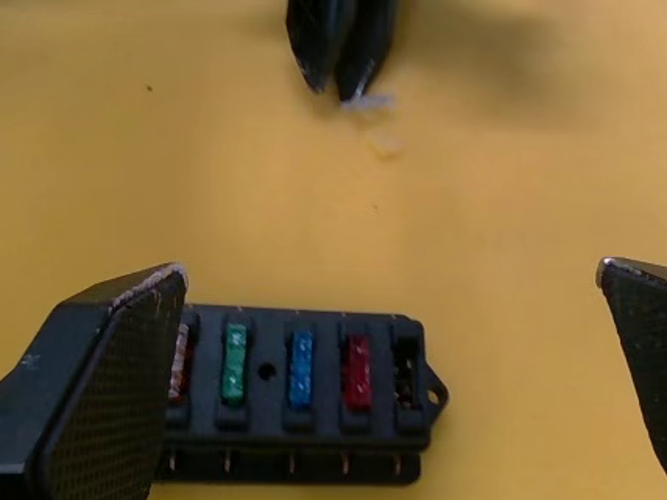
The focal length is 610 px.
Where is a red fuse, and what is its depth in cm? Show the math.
Location: (359, 346)
Edge pixels: (356, 335), (356, 410)
Apparent size = 410 - 335 = 75 px
Real size ≈ 2.1 cm
Distance from the camera = focal length · real size / apparent size = 610 · 2.1 / 75 = 17.1 cm
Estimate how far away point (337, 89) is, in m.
0.245
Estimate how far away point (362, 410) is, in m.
0.165
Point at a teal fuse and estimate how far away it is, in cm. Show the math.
Location: (234, 366)
Edge pixels: (231, 404), (236, 325)
Apparent size = √((236 - 231)² + (404 - 325)²) = 79 px
Real size ≈ 2.2 cm
Distance from the camera = focal length · real size / apparent size = 610 · 2.2 / 79 = 17.0 cm
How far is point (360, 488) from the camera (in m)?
0.181
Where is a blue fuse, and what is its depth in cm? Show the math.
Location: (303, 343)
Edge pixels: (298, 409), (303, 331)
Apparent size = √((303 - 298)² + (409 - 331)²) = 78 px
Real size ≈ 2.1 cm
Distance from the camera = focal length · real size / apparent size = 610 · 2.1 / 78 = 16.4 cm
